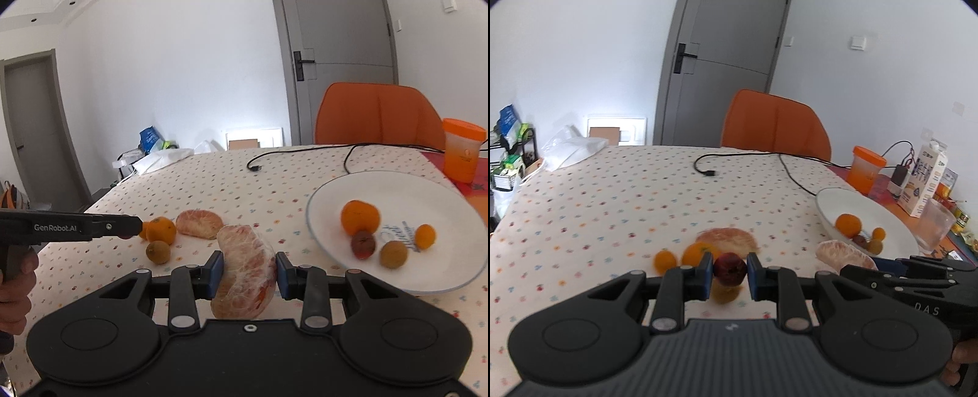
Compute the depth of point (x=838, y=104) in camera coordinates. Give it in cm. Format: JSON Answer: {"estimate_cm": 110.8}
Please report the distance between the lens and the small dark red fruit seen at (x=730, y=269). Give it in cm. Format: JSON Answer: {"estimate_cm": 13.3}
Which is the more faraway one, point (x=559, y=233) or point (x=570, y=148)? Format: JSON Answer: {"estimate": "point (x=570, y=148)"}
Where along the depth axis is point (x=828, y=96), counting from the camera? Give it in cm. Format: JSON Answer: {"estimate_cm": 117.1}
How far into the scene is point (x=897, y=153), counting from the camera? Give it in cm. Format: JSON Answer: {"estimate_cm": 81.1}
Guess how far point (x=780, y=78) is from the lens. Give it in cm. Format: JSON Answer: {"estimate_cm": 159.5}
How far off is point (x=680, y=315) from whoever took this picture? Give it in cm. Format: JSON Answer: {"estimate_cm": 6.5}
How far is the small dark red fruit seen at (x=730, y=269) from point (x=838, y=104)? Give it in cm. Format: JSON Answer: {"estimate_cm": 130.3}
